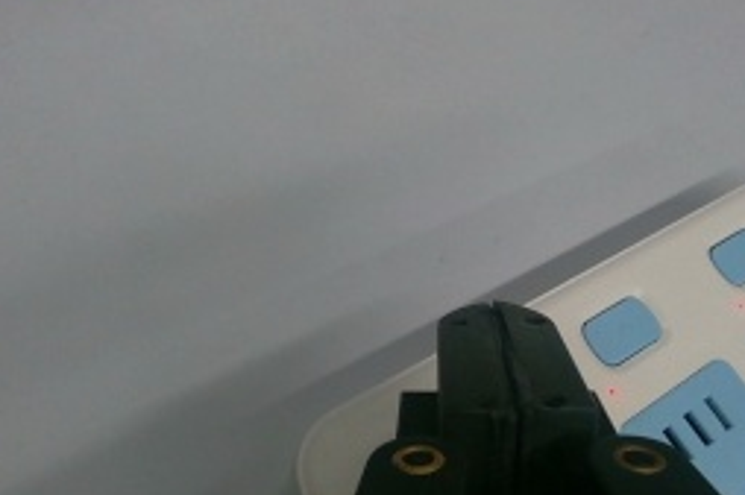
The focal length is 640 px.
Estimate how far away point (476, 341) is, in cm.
9.5
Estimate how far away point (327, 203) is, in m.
0.170
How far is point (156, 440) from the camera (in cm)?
13.7
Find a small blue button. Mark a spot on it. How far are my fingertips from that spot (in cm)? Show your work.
Where the fingertips would meet: at (485, 358), depth ≈ 11.4 cm
Small blue button: at (623, 329), depth ≈ 13.7 cm
Ahead = object depth - fingertip depth = 13.7 - 11.4 = 2.3 cm
Right of the fingertips ≈ 3.2 cm
Down from the fingertips ≈ -0.5 cm
Distance = √(ahead² + right² + down²) = √(2.3² + 3.2² + (-0.5)²) = 4.0 cm
